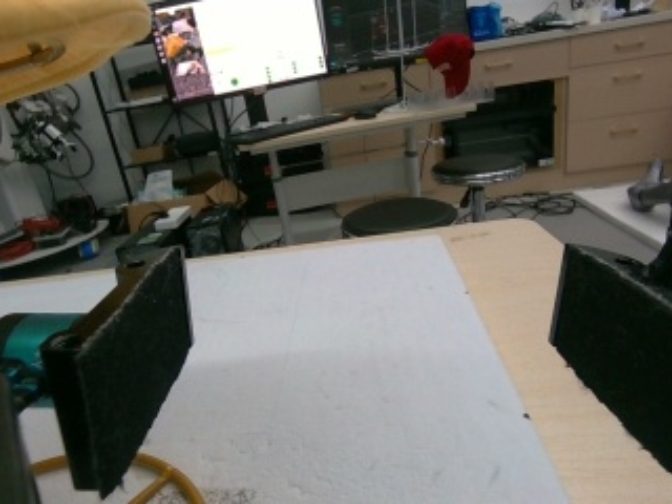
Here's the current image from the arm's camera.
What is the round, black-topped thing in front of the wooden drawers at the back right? A stool
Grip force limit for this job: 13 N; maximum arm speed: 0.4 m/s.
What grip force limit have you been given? 13 N
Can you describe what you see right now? A white-covered wooden table lies between two black gripper fingers, with stools, a desk with lit monitors, shelves and wooden cabinets in a cluttered lab behind it.
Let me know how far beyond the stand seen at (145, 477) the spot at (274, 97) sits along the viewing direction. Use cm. 271.6
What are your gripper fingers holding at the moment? They aren't holding anything; the fingers are open with nothing between them.
